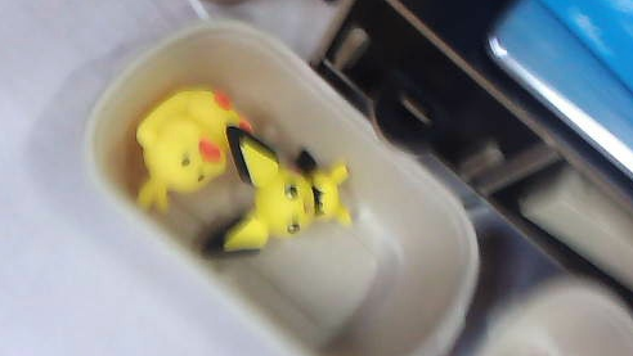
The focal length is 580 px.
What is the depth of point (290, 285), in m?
0.296
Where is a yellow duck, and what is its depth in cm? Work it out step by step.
Position in the image: (182, 136)
Edge pixels: (153, 109), (207, 182)
Size in pixels = √((207 - 153)² + (182 - 109)²) = 91 px
Physical size ≈ 4.1 cm
Depth = focal length · physical size / size in pixels = 580 · 4.1 / 91 = 26.1 cm
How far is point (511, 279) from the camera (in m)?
0.331
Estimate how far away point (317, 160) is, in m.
0.313
